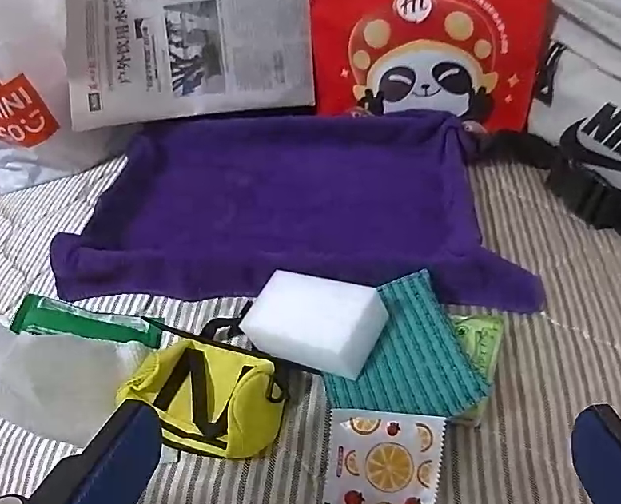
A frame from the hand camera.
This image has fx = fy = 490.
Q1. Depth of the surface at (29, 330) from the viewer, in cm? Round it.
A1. Around 33 cm.

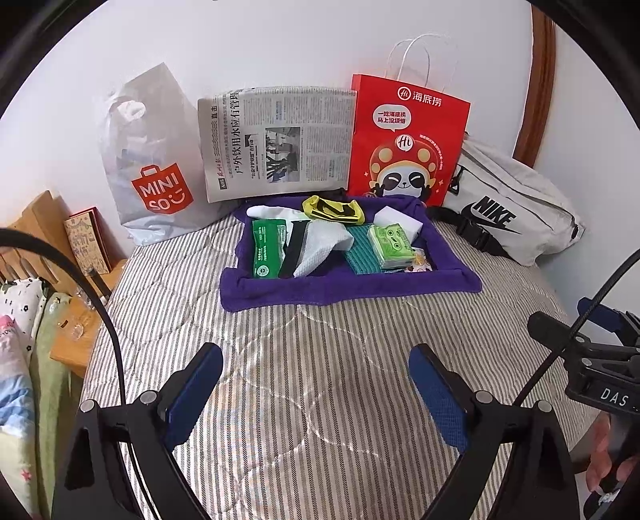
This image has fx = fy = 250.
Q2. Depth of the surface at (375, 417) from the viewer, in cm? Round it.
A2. Around 22 cm.

